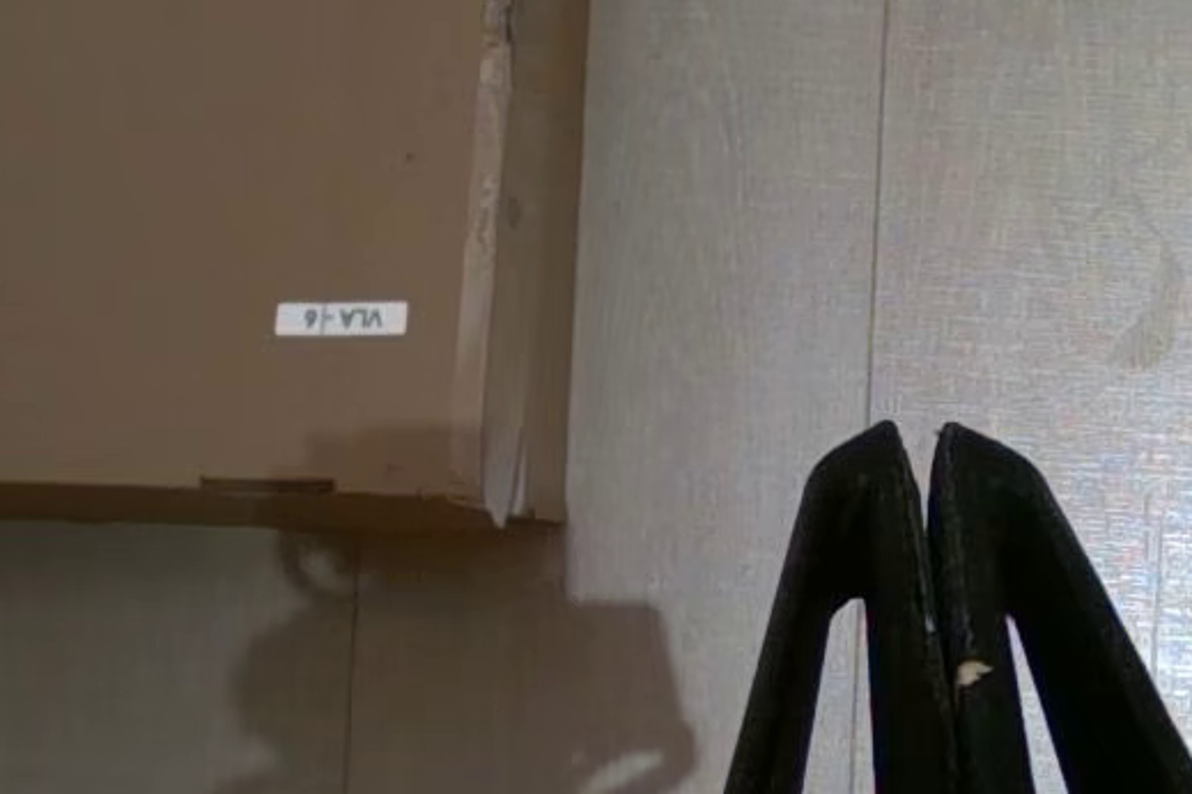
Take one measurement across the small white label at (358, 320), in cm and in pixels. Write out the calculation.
Real span: about 3.7 cm
Edge pixels: (276, 320), (405, 320)
Apparent span = 405 - 276 = 129 px
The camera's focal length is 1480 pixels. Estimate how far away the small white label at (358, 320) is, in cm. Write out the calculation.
Distance = focal length * real span / apparent span = 1480 * 3.7 / 129 = 42.4 cm
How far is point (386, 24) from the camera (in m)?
0.425
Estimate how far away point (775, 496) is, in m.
0.566
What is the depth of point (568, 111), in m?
0.526
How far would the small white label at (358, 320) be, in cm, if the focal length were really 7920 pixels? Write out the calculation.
Distance = focal length * real span / apparent span = 7920 * 3.7 / 129 = 227.2 cm
